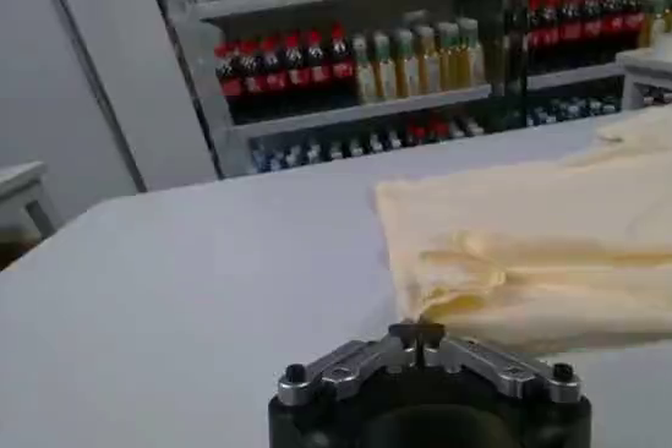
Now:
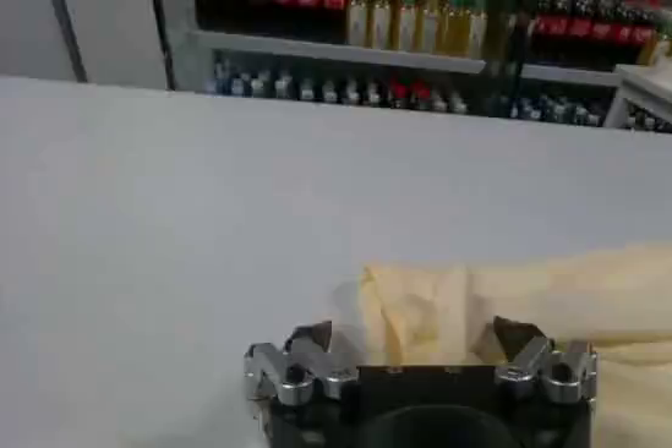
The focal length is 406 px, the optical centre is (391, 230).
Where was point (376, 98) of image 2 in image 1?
[397, 143]
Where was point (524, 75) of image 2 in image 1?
[530, 87]
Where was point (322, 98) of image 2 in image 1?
[350, 155]
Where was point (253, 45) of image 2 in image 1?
[283, 126]
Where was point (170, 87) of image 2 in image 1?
[219, 178]
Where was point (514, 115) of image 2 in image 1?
[530, 124]
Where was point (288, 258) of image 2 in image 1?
[364, 278]
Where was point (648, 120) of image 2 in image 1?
[666, 95]
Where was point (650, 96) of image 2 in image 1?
[658, 73]
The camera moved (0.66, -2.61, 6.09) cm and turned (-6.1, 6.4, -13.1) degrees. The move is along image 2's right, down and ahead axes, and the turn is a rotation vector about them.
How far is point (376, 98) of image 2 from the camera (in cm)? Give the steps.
Same point in image 1: (397, 143)
Lens distortion: small
Corrected for the turn = (397, 143) rotated by (6.1, -6.4, 13.1) degrees = (377, 95)
Parallax in y = 95 − 98 = -3 px, too small to triangulate
Depth by eye ≈ 131.7 cm
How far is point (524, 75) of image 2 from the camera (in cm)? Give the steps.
Same point in image 1: (530, 87)
Lens distortion: small
Corrected for the turn = (530, 87) rotated by (6.1, -6.4, 13.1) degrees = (519, 74)
Parallax in x = 519 − 524 = -5 px, too small to triangulate
Depth by eye ≈ 129.1 cm
